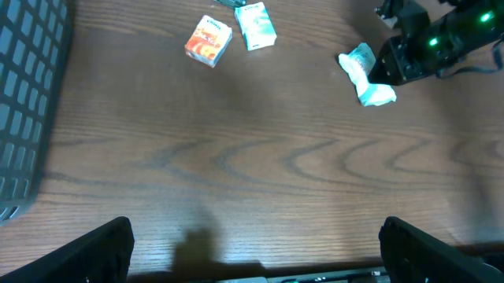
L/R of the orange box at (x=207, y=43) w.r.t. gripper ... Left.
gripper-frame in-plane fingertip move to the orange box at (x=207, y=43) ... 3.0 inches left and 1.3 inches up.
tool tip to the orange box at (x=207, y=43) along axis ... 14.6 inches.
